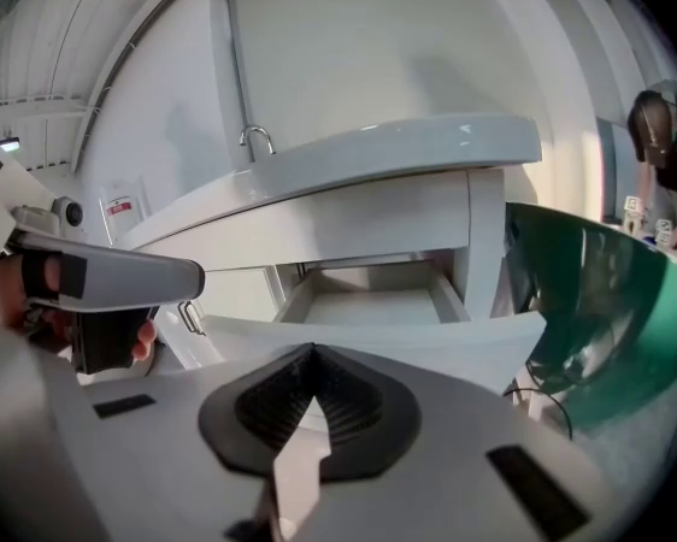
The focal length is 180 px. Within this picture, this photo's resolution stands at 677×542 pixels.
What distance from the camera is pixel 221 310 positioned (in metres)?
0.341

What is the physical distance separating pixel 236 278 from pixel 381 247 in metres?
0.244

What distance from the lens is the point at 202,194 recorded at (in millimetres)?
192

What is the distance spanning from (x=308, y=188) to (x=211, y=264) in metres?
0.242

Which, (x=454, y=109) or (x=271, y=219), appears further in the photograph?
(x=454, y=109)

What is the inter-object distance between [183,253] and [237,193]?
227 mm

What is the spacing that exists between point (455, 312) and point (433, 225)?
11.2 cm

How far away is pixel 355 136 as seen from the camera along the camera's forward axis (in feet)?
0.451

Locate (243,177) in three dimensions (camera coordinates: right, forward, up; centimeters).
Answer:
(-10.5, 17.3, 10.4)

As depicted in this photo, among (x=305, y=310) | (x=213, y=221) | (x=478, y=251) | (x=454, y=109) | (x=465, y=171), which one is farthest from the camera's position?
(x=454, y=109)

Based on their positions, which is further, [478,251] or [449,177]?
[478,251]

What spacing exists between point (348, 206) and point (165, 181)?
1218 mm

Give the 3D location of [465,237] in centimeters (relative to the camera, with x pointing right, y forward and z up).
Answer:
(15.0, 19.1, 3.7)

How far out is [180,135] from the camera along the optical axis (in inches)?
23.23

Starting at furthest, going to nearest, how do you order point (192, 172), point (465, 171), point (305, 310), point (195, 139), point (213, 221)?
point (192, 172) > point (195, 139) > point (305, 310) > point (213, 221) > point (465, 171)

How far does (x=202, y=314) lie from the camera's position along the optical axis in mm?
369

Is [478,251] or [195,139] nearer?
[478,251]

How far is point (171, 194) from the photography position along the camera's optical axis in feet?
2.448

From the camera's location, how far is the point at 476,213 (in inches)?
6.92

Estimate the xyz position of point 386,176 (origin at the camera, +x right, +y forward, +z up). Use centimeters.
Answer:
(5.0, 17.2, 9.7)

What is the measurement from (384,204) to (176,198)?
3.787ft

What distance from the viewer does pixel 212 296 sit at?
0.330m

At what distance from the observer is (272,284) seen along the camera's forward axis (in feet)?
0.953
